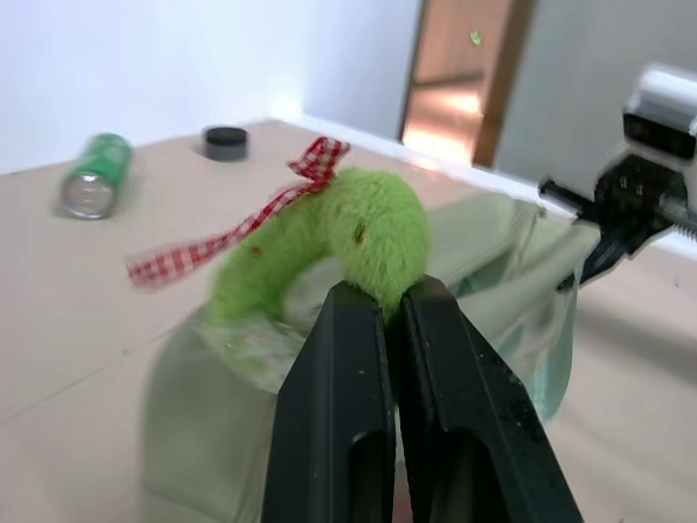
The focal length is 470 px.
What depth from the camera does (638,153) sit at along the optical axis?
0.283m

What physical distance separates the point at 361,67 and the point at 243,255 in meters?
1.030

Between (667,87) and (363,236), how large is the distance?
25.2 centimetres

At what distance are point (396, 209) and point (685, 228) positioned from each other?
277 millimetres

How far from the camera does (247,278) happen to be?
11.5 centimetres

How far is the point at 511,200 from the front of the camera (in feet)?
0.856

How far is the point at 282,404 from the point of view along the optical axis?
63 mm

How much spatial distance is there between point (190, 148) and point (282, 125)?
0.214m

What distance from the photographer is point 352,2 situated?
929 mm

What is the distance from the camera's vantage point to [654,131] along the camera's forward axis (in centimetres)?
26.1

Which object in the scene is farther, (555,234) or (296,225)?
(555,234)

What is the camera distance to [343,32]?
945 millimetres

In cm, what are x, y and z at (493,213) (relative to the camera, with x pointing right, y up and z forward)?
(7.6, 2.5, 24.7)

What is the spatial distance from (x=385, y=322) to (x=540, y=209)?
20.9 centimetres

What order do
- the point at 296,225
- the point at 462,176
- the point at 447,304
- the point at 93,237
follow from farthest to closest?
the point at 462,176 → the point at 93,237 → the point at 296,225 → the point at 447,304

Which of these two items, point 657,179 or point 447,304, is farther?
point 657,179

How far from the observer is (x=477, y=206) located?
0.250m

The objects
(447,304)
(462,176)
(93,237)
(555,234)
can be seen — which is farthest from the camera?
(462,176)

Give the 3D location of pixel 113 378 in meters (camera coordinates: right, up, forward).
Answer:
(-0.154, -0.077, 0.304)

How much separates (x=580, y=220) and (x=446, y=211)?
131mm

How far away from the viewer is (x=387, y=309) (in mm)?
82

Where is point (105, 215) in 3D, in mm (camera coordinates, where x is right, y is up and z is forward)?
(-248, 48, 474)

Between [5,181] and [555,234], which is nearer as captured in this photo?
[555,234]
